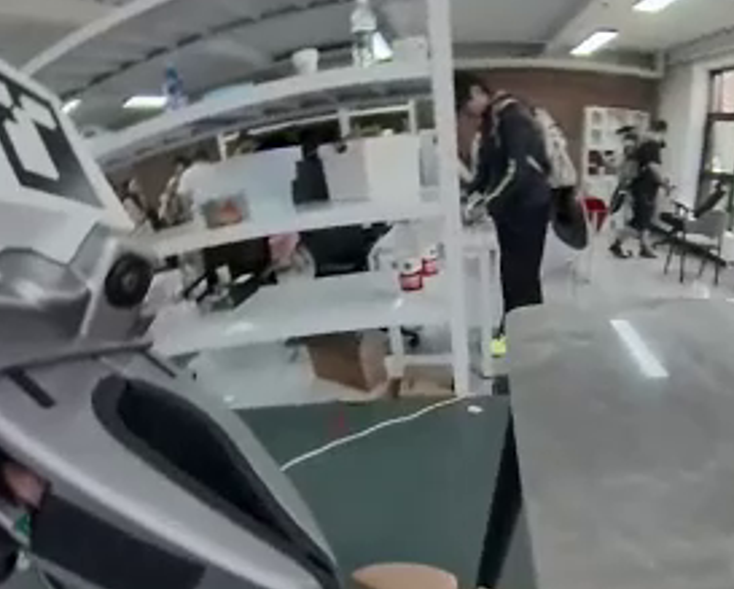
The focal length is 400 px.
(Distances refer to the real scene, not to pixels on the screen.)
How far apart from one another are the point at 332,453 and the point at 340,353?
0.584m

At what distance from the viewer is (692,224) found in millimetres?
3477

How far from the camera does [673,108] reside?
482.3 cm

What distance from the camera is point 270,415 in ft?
5.894

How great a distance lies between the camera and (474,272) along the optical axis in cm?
209.1

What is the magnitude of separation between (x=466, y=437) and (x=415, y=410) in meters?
0.268

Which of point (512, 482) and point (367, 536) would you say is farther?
point (367, 536)

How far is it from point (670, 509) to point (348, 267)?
8.053 feet

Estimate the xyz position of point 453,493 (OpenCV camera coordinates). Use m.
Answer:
(0.256, 0.617, 1.149)

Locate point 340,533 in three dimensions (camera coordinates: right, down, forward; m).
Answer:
(-0.113, 0.703, 1.097)

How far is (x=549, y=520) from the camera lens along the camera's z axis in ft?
0.522

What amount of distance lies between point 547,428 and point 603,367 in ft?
0.328

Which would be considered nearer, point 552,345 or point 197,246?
point 552,345

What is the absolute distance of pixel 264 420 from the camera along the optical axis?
177.1 centimetres

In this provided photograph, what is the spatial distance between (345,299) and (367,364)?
35.1 cm

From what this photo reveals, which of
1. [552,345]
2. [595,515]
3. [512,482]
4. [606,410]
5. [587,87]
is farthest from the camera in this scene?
[587,87]

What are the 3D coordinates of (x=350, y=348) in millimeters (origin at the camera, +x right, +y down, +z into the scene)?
(-77, 240, 1897)

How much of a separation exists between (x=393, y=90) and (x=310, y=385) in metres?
1.411

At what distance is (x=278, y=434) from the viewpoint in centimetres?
165.0

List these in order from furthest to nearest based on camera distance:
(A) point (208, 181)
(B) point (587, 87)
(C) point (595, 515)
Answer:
(B) point (587, 87)
(A) point (208, 181)
(C) point (595, 515)

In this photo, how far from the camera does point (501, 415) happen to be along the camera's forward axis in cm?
147.0

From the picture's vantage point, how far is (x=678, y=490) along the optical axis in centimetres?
15.4

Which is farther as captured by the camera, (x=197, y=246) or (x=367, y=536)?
(x=197, y=246)
